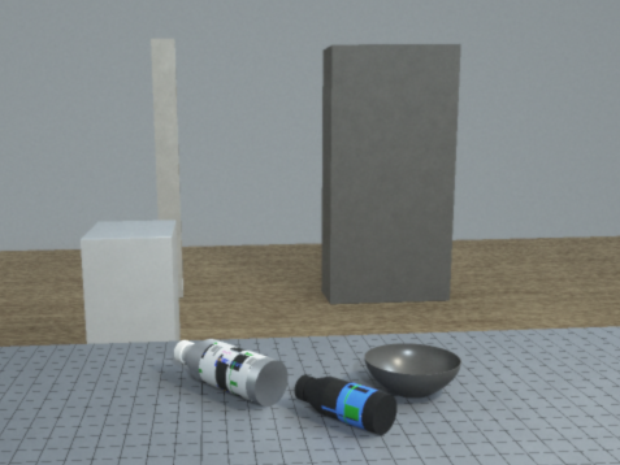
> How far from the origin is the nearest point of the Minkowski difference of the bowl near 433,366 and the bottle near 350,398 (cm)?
4.6
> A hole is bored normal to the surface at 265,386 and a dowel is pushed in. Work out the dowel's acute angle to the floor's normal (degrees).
90
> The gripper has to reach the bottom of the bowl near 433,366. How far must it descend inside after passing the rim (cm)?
3.7
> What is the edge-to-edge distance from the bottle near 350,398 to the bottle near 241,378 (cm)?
2.4
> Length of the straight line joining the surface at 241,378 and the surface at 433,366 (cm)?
25.3
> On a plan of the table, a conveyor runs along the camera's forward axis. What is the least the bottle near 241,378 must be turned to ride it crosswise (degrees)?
42
